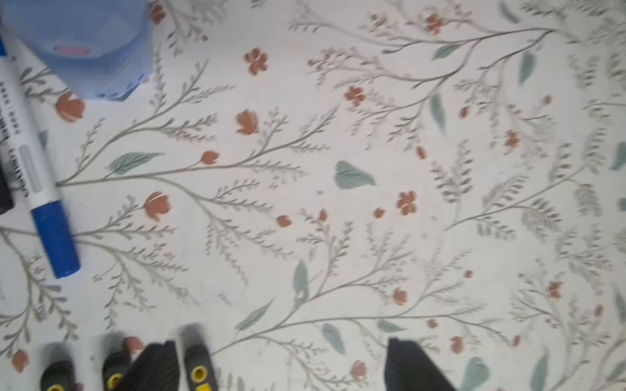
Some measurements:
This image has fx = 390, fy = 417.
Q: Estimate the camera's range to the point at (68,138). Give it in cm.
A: 20.8 centimetres
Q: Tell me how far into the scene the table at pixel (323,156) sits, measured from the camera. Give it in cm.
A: 26.3 centimetres
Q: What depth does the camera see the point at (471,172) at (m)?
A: 0.304 metres
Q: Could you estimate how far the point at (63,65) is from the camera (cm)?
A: 15.7 centimetres
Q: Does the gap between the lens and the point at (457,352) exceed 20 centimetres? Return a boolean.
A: True
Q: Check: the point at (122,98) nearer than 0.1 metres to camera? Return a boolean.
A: False
